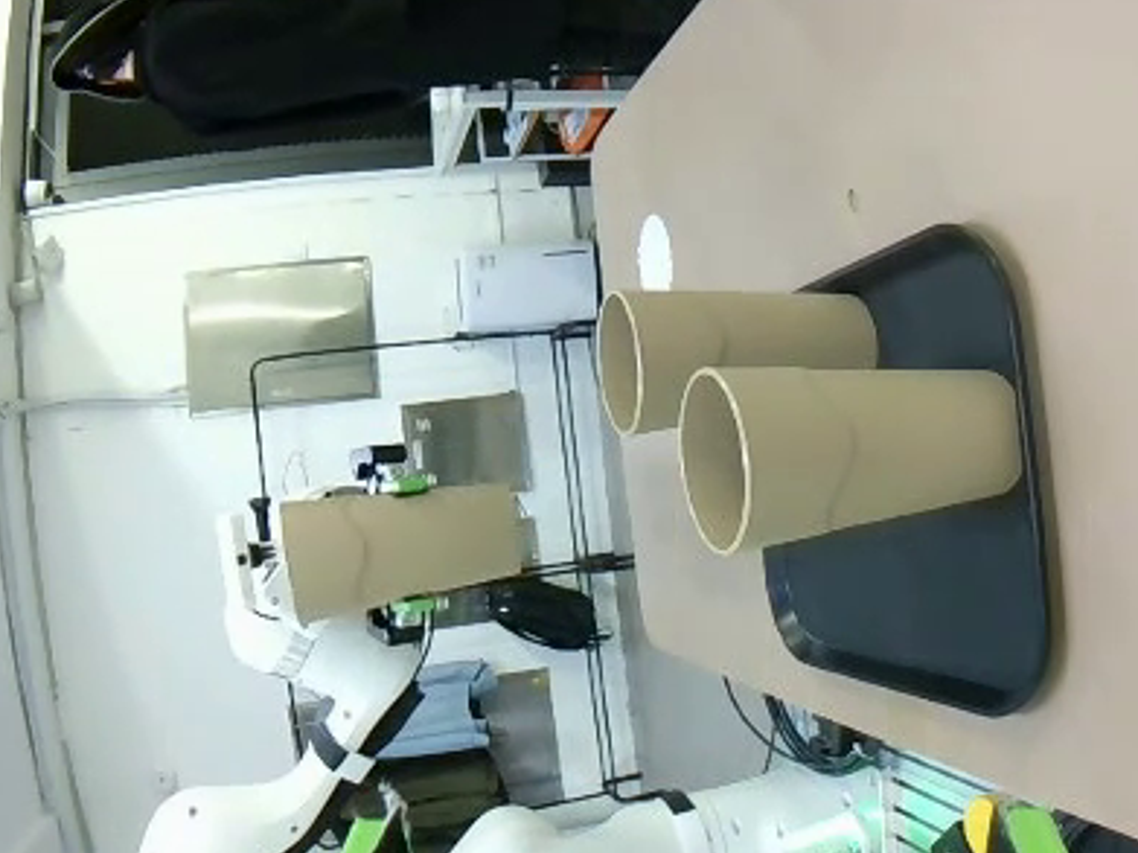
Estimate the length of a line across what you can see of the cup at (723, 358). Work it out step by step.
Physical size ≈ 16.9 cm
Edges: (601, 365), (877, 351)
Size in the image = √((877 − 601)² + (365 − 351)²) = 276 px
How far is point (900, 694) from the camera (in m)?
0.665
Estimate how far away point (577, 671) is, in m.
4.490
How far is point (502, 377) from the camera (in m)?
4.366
